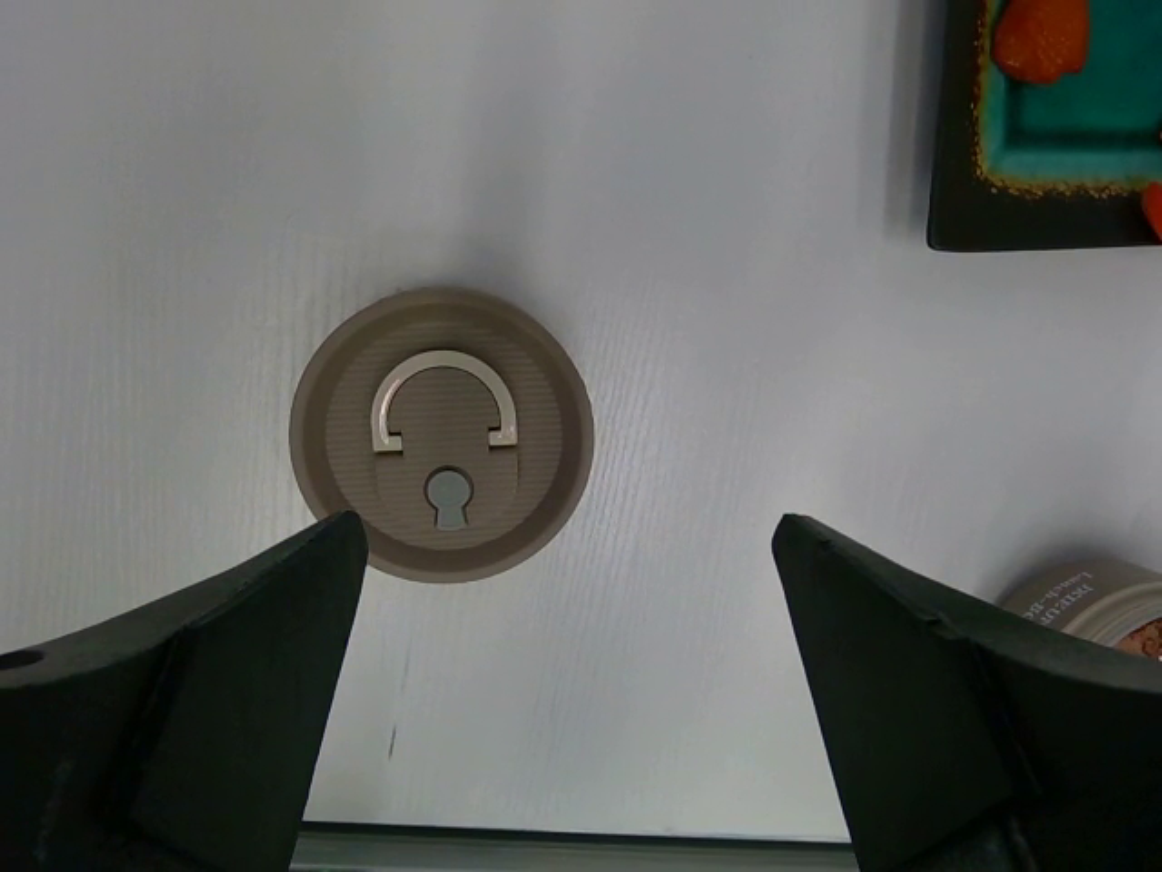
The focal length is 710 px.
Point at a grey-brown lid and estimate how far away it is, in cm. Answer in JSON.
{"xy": [438, 398], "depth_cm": 26.8}
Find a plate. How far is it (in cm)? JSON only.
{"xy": [1043, 164], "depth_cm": 28.6}
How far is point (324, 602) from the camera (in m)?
0.124
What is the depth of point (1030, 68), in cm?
26.9
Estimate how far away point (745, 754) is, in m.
0.341
